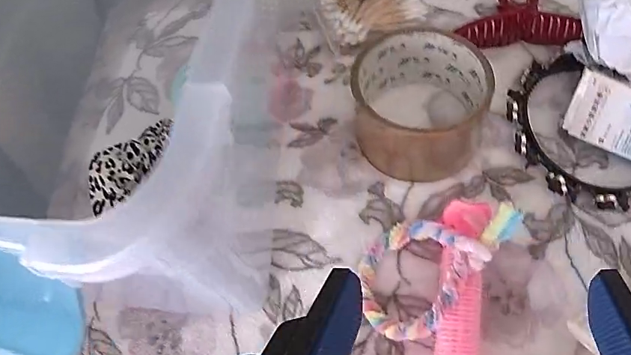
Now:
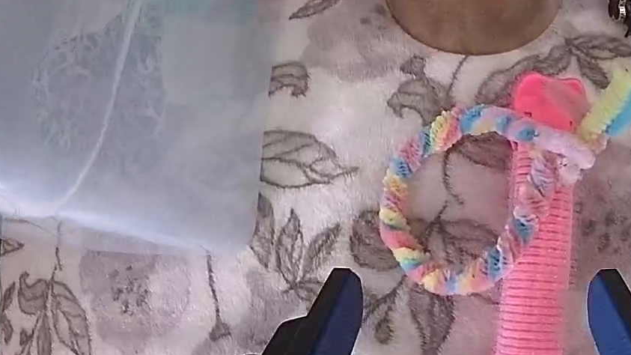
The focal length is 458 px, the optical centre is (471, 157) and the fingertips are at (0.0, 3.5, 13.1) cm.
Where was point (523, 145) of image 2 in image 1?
[448, 247]
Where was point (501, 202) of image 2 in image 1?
[435, 283]
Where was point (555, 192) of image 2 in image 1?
[468, 275]
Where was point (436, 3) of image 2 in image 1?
[393, 146]
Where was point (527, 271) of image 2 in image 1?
[452, 324]
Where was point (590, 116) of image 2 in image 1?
[487, 230]
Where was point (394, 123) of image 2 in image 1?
[363, 229]
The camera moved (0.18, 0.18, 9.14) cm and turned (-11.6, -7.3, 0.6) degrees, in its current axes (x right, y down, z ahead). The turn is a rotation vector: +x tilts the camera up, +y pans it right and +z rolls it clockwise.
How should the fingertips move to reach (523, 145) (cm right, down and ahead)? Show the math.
In image 1: (448, 247)
Lens distortion: too large to triangulate
Depth by eye ≈ 15.2 cm
Right of the camera = (x − centre x) × depth / focal length = (523 − 471) × 15.2 / 458 = 1.7 cm
Down from the camera = (y − centre y) × depth / focal length = (145 − 157) × 15.2 / 458 = -0.4 cm
Offset = (right, down, depth) − fingertips = (1.7, -0.4, 15.2) − (0.0, 3.5, 13.1) = (1.7, -3.9, 2.1) cm
Would closing now pinch that exact spot? no
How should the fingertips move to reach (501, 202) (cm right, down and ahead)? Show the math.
In image 1: (435, 283)
Lens distortion: too large to triangulate
Depth by eye ≈ 17.4 cm
Right of the camera = (x − centre x) × depth / focal length = (501 − 471) × 17.4 / 458 = 1.1 cm
Down from the camera = (y − centre y) × depth / focal length = (202 − 157) × 17.4 / 458 = 1.7 cm
Offset = (right, down, depth) − fingertips = (1.1, 1.7, 17.4) − (0.0, 3.5, 13.1) = (1.1, -1.8, 4.3) cm
Would closing now pinch that exact spot? no
